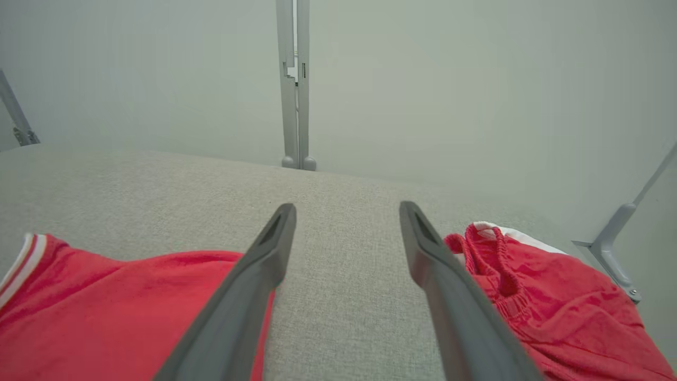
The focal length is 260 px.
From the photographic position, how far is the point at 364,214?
0.358m

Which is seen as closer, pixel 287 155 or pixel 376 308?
pixel 376 308

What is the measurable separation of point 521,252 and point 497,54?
511 millimetres

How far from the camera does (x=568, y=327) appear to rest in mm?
206

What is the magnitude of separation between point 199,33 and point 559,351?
878 millimetres

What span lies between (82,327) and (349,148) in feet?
2.167

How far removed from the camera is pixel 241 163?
1.588 ft

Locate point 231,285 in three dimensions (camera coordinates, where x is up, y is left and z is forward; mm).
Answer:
(-25, 29, 70)

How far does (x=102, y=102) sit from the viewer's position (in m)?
0.802

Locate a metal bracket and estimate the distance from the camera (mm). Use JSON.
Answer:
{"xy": [606, 235], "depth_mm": 753}

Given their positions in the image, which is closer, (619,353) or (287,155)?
(619,353)

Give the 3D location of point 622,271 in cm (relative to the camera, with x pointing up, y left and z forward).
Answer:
(-23.7, -83.5, 73.3)

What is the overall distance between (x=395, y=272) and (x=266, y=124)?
24.29 inches

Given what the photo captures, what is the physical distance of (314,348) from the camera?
209 millimetres

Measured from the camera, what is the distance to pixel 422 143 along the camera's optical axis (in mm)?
719

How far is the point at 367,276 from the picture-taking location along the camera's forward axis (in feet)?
0.884

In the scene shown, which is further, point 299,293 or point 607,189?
point 607,189

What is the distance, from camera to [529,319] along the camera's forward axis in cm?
20.3

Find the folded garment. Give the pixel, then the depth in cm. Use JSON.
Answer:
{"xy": [132, 307], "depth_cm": 19.3}
